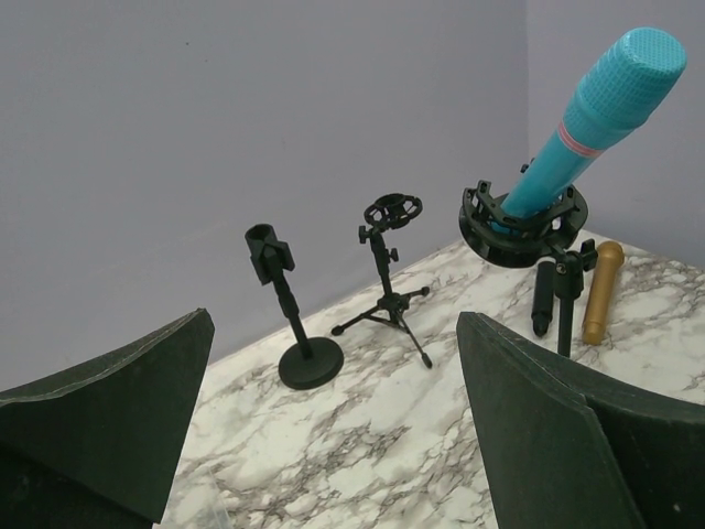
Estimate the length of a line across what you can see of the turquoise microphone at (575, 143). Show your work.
Physical size ≈ 15.7 cm
Edges: (515, 215), (669, 34)
Size in the image = √((669 − 515)² + (215 − 34)²) = 238 px
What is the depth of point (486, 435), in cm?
11.8
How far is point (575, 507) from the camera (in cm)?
7.2
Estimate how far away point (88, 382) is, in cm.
8.6
